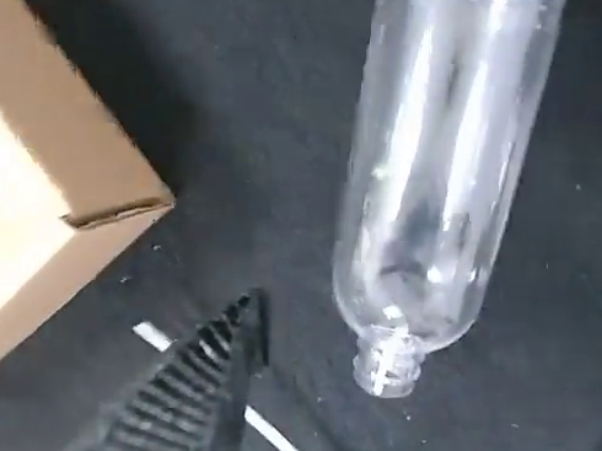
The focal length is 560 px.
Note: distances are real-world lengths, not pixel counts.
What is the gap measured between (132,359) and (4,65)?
117mm

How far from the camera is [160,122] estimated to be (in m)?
0.20

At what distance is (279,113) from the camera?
0.18 meters

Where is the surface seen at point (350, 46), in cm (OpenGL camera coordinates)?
(1.5, 5.4, -16.8)

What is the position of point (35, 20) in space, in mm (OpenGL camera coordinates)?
(-95, 73, -205)

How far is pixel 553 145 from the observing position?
0.15 meters

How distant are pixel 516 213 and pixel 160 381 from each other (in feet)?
0.37

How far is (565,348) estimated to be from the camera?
16.5 centimetres

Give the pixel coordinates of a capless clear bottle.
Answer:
(436, 155)

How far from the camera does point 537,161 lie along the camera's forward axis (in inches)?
6.15

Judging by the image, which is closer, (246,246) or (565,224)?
(565,224)

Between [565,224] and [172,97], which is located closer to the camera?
[565,224]

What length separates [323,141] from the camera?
7.02 inches

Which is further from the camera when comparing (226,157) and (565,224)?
(226,157)

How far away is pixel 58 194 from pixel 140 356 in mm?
89

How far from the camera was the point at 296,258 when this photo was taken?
0.626ft

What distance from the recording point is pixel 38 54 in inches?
7.70

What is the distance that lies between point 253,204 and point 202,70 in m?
0.05
